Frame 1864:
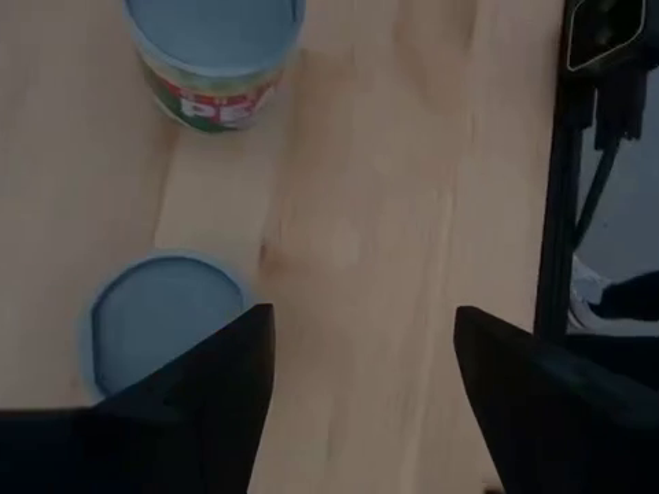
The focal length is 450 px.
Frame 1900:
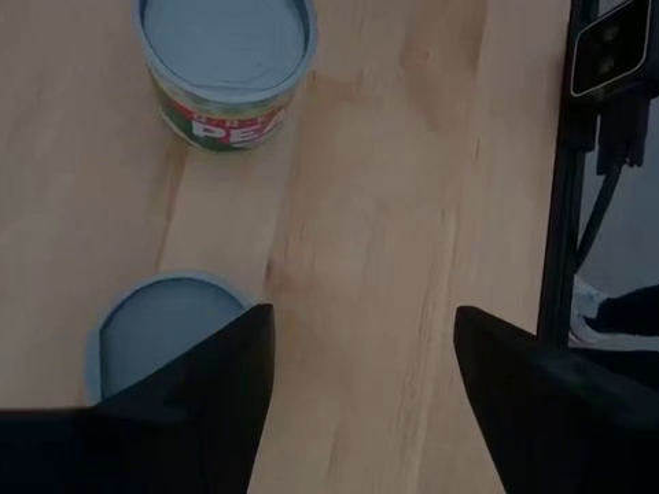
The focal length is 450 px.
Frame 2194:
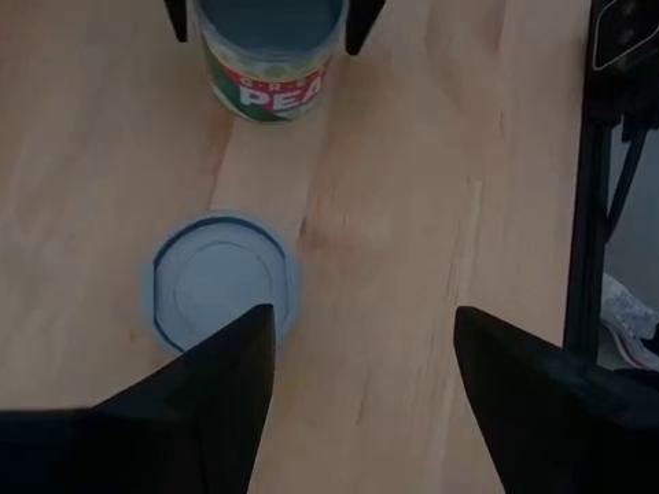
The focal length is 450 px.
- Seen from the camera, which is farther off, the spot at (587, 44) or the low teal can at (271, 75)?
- The spot at (587, 44)
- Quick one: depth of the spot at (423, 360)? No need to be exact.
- Approx. 9in
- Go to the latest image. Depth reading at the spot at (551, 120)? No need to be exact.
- Approx. 10in
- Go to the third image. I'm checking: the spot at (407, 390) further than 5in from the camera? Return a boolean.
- True
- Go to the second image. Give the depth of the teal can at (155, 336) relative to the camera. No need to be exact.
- Approx. 7in
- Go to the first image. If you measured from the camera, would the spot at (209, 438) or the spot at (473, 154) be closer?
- The spot at (209, 438)
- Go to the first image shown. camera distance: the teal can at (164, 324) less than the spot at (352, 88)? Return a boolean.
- True
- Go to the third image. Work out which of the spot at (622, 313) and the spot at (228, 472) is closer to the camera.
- The spot at (228, 472)
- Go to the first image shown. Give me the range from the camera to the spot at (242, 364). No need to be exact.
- Approx. 3in
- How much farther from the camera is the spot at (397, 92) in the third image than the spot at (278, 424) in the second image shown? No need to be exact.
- 2in
